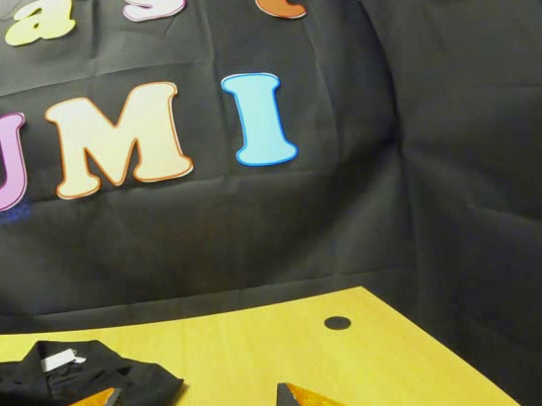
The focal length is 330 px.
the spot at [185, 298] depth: 83.8 cm
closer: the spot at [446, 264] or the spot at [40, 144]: The spot at [40, 144]
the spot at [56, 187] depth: 73.4 cm
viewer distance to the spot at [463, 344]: 79.1 cm
